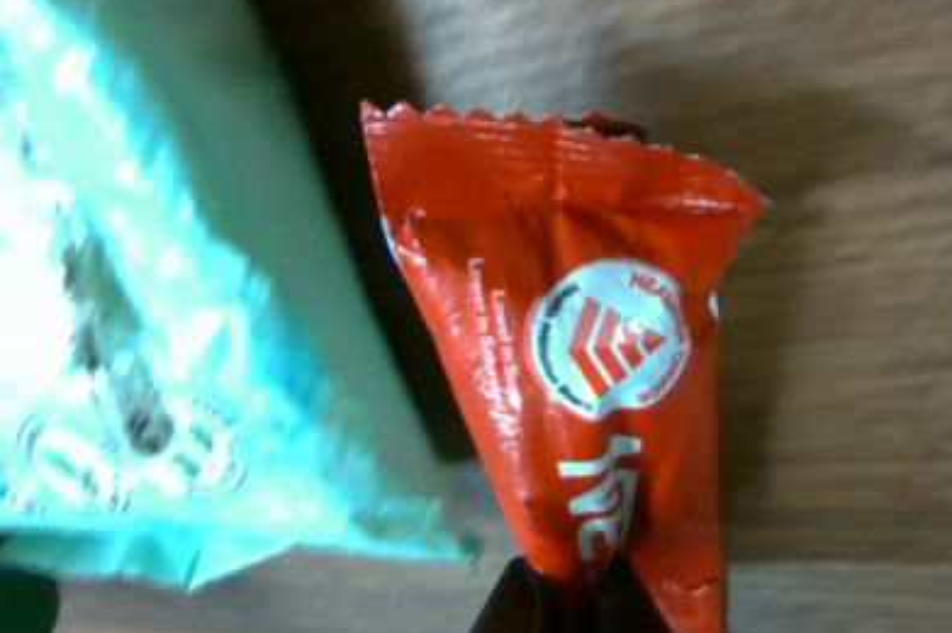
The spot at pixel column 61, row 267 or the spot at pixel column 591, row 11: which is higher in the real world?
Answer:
The spot at pixel column 61, row 267
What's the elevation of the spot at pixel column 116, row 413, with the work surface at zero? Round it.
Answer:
3 cm
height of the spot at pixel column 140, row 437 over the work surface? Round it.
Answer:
3 cm
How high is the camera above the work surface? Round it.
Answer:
8 cm
